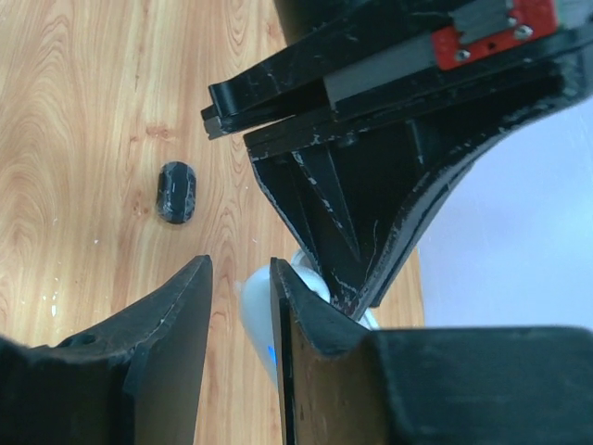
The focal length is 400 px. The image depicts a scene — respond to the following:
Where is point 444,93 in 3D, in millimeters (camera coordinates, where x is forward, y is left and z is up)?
(91, -32, 29)

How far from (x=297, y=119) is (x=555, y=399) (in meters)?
0.104

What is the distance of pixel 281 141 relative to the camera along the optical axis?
13.1 cm

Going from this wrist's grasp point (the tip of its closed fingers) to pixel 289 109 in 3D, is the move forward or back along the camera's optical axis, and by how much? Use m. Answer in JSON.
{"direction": "back", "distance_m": 0.024}

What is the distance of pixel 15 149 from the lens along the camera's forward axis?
332mm

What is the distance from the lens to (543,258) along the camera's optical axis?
498 millimetres

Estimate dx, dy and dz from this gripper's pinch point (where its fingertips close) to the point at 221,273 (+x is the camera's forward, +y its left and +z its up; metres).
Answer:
(0.279, 0.061, -0.039)

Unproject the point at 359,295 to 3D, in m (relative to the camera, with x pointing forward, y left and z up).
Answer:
(0.156, -0.024, -0.028)

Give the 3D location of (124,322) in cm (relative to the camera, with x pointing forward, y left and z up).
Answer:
(8.3, 3.8, -2.2)

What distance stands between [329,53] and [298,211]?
68 millimetres

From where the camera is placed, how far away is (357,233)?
144mm

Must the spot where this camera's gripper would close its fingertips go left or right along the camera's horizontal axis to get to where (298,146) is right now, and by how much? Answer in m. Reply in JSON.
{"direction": "right", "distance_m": 0.021}

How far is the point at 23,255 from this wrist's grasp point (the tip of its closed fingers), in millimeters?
272

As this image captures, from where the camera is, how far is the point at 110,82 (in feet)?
1.324

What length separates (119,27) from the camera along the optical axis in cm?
42.6

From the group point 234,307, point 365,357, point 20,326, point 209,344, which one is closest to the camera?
point 365,357

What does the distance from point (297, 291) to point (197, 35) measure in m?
0.475

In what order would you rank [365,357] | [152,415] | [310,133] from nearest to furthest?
[365,357]
[152,415]
[310,133]

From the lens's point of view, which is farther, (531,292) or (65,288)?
(531,292)

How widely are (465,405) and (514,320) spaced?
551 mm

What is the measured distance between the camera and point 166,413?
0.085 metres

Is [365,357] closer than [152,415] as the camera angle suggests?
Yes

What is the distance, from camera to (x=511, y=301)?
0.517 meters

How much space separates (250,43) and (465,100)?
1.681ft

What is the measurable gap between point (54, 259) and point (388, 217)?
0.317 meters

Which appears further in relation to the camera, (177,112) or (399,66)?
(177,112)

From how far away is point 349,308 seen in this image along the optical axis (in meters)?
0.162
